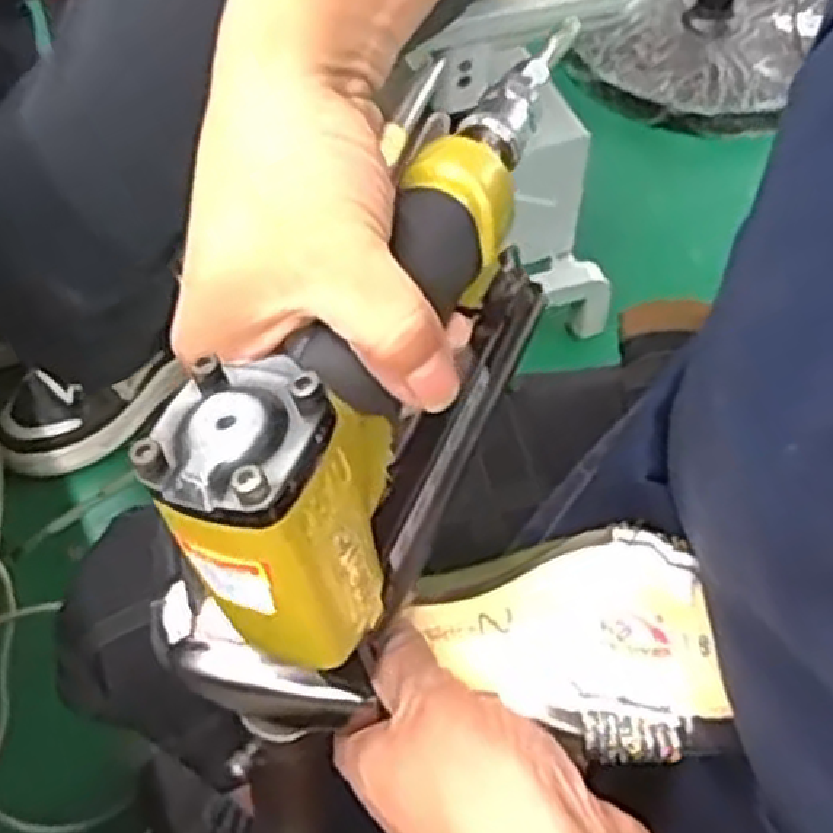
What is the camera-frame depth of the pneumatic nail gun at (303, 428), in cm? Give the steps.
Opposite edges: (573, 18), (265, 735)
Physical size across the line of sight ≈ 27.3 cm
Apparent size = √((573 − 265)² + (735 − 18)²) = 780 px
Focal length ≈ 1110 px
Distance from the camera = focal length × physical size ÷ apparent size = 1110 × 27.3 ÷ 780 = 38.9 cm
